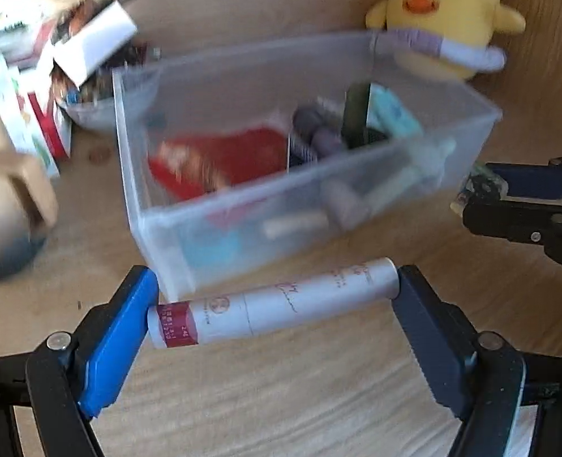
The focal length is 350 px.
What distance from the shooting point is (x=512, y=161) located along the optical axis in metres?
0.29

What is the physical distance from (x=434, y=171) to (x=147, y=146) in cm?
23.1

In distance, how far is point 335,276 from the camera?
11.3 cm

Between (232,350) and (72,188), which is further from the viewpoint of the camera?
(72,188)

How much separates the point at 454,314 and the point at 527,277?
0.18 m

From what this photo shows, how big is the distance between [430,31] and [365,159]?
0.803 ft

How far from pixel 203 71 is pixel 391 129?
157mm

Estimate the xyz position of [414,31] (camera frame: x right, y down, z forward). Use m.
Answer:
(0.145, -0.203, 0.306)

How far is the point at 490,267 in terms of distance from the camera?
219 millimetres

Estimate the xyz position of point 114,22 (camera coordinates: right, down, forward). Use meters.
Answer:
(-0.141, -0.167, 0.228)

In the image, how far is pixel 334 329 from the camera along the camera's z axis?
195mm

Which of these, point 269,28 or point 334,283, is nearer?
point 334,283

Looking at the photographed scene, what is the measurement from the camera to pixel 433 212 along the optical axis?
251 mm

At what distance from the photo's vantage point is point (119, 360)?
81 mm

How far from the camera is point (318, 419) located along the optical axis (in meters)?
0.16

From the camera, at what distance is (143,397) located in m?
0.16

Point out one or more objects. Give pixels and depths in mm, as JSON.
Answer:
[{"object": "wooden bench", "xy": [276, 452], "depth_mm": 150}]

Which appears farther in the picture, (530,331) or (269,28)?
(269,28)
